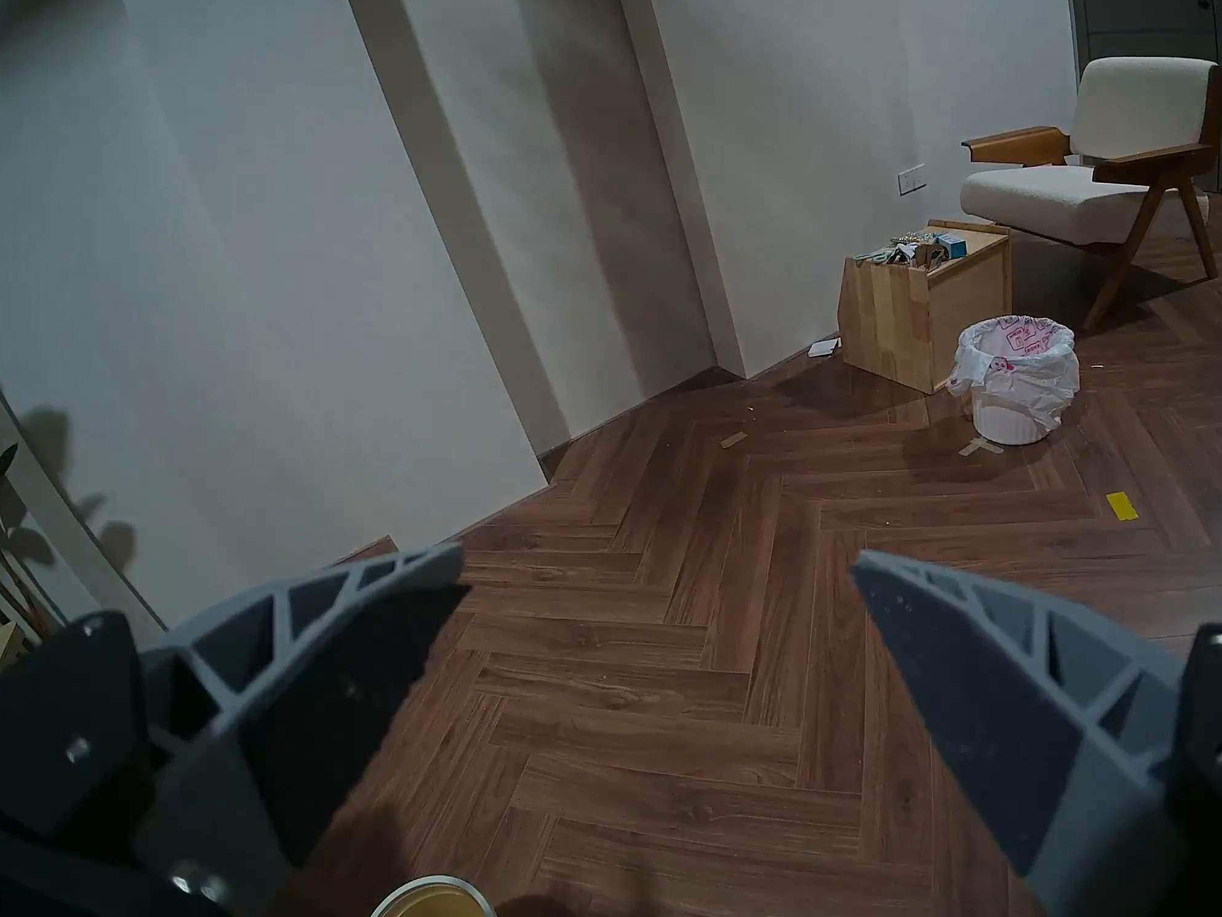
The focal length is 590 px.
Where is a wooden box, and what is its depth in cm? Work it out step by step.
Position in the image: (902, 315)
Endpoints: (840, 298), (1008, 313)
Size in the image = √((1008 - 840)² + (313 - 298)²) = 169 px
Real size ≈ 51.5 cm
Distance = focal length × real size / size in the image = 590 × 51.5 / 169 = 179.8 cm
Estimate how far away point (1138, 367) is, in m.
1.56
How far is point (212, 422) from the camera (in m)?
1.54
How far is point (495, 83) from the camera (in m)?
1.65
